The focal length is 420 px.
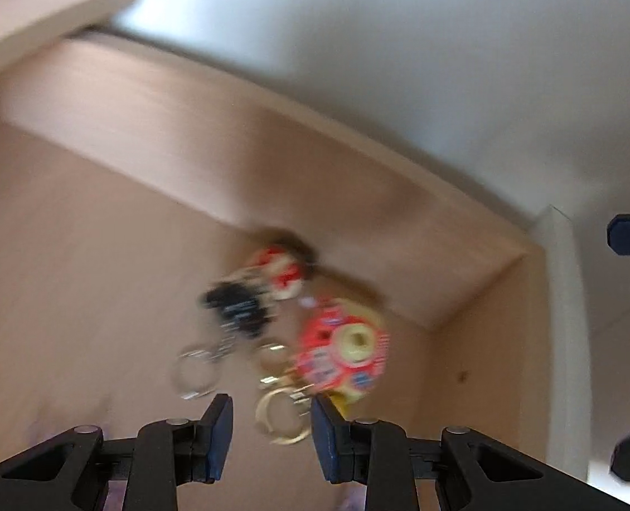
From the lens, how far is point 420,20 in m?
0.240

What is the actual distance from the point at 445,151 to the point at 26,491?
29.9 centimetres

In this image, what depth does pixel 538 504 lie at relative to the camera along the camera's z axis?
0.187 ft

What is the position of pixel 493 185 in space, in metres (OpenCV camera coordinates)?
(0.128, -0.052, 0.280)

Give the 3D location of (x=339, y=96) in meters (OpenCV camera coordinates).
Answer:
(0.021, -0.121, 0.303)

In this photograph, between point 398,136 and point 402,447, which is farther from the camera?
point 398,136

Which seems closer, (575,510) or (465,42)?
(575,510)

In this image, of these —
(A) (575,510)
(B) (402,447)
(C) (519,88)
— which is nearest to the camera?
(A) (575,510)

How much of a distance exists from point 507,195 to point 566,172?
48 millimetres

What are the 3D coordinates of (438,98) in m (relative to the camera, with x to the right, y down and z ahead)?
(0.086, -0.108, 0.267)

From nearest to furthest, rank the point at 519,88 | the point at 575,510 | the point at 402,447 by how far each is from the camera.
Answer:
the point at 575,510
the point at 402,447
the point at 519,88

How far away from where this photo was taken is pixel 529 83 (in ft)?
0.737

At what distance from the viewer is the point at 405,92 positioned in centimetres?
27.7

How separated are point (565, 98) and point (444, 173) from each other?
11.0cm

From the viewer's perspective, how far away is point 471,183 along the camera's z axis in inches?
11.37

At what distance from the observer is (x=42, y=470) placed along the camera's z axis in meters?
0.065

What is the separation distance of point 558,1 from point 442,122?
0.403ft

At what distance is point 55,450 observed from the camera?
0.070 metres

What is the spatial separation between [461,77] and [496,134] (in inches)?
1.72

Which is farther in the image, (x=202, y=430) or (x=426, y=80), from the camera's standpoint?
(x=426, y=80)

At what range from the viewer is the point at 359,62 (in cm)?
27.9

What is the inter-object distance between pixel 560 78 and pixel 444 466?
0.241 meters

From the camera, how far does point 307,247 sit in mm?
310
